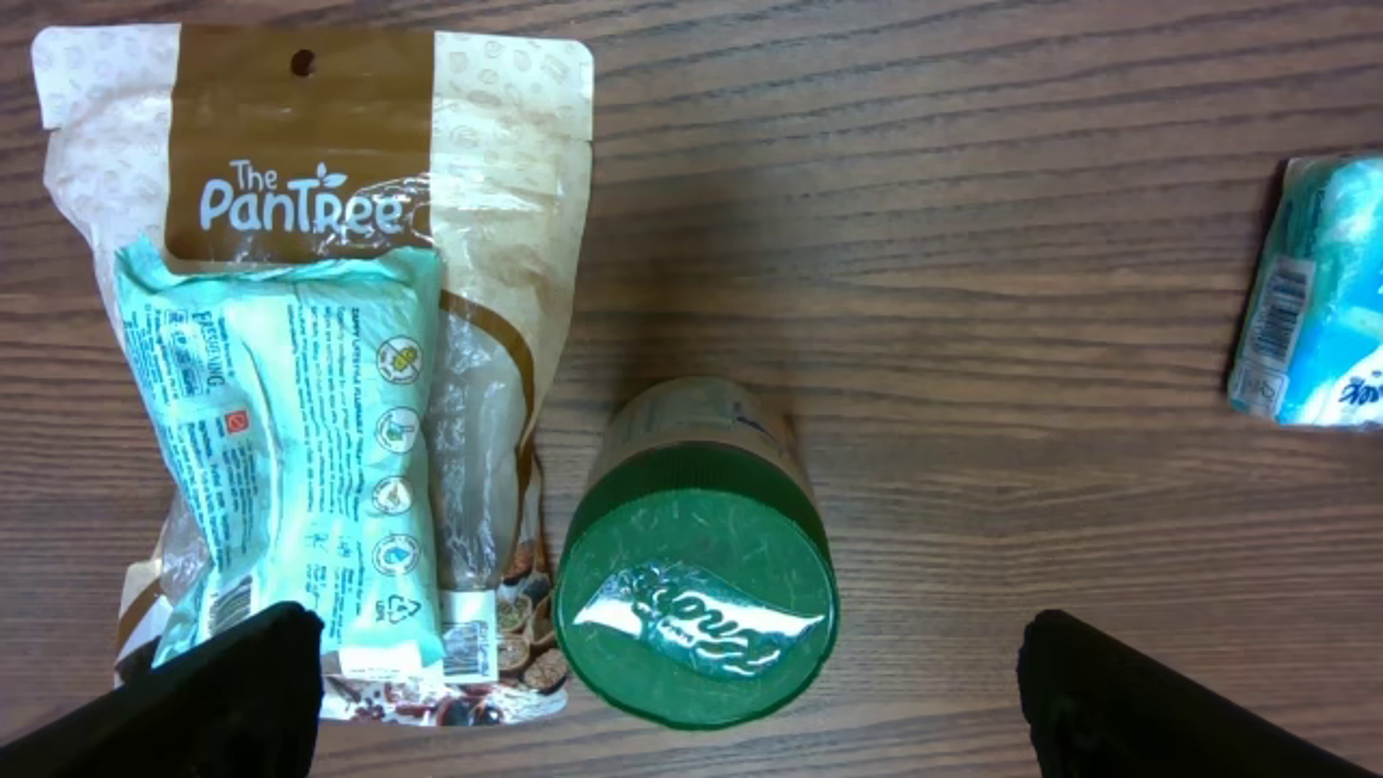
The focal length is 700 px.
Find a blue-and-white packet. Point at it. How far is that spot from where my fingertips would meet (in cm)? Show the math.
Where the fingertips would meet: pixel (683, 643), depth ≈ 9.5 cm
Blue-and-white packet: pixel (1319, 303), depth ≈ 19.2 cm
Ahead = object depth - fingertip depth = 19.2 - 9.5 = 9.7 cm
Right of the fingertips ≈ 17.5 cm
Down from the fingertips ≈ -5.8 cm
Straight-line distance = √(ahead² + right² + down²) = √(9.7² + 17.5² + (-5.8)²) = 20.8 cm
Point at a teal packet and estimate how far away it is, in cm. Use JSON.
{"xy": [292, 441], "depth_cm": 18.6}
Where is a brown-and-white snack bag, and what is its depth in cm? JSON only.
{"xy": [513, 176], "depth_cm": 20.1}
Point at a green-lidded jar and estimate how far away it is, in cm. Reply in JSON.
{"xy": [696, 584], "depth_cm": 15.3}
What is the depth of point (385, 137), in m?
0.193
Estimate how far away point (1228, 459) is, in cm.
23.2
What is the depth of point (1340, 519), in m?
0.237
